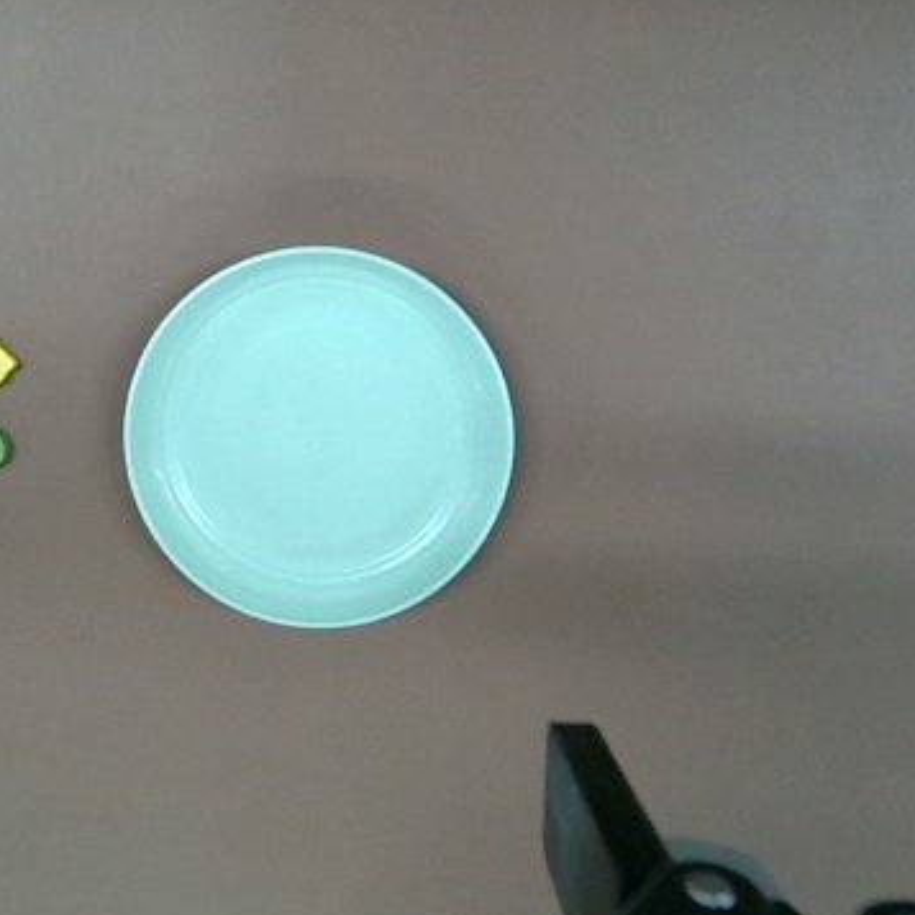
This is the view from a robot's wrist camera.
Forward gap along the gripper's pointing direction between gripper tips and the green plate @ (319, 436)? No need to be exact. Measured along the approach axis, the fingertips are short of the green plate @ (319, 436) by 0.36 metres.
